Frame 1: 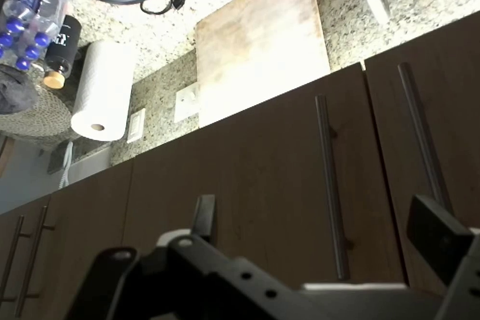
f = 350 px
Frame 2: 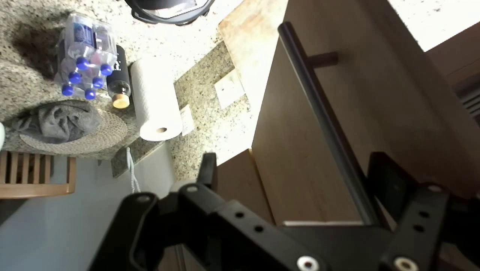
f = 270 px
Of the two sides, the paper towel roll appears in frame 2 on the left.
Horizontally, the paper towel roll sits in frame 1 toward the left.
